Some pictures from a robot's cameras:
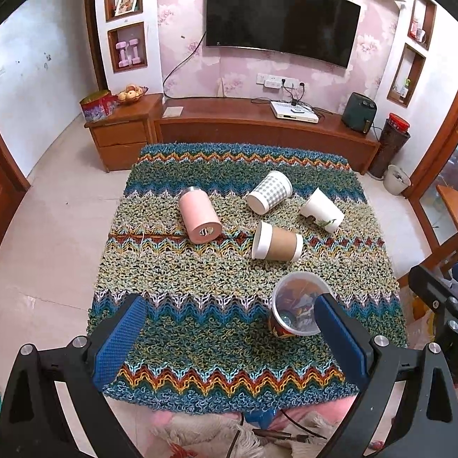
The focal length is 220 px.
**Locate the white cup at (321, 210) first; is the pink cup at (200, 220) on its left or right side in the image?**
left

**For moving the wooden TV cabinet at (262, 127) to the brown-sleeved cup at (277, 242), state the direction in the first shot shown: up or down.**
down

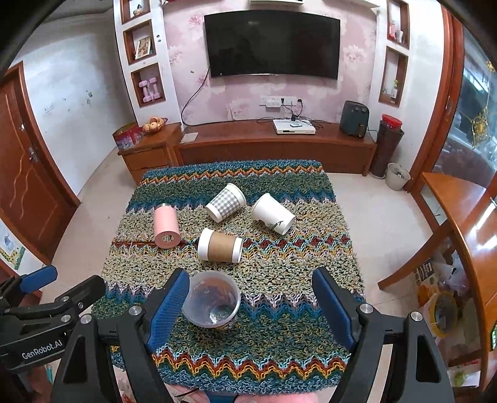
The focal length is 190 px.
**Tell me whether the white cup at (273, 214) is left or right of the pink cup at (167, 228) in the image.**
right

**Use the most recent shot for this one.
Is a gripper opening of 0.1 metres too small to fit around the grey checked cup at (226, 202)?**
nope

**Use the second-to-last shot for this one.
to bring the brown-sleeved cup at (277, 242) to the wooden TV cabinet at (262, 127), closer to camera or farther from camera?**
farther

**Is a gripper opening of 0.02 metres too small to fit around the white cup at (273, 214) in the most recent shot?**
yep

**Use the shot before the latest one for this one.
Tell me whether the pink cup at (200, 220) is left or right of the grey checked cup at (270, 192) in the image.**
left

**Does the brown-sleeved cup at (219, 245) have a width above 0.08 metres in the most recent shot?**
nope

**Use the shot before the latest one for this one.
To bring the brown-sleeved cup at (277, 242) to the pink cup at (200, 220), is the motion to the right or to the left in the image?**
left

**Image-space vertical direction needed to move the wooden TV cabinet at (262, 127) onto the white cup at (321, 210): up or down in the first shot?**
down

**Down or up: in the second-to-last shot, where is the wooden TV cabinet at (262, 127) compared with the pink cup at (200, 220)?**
up

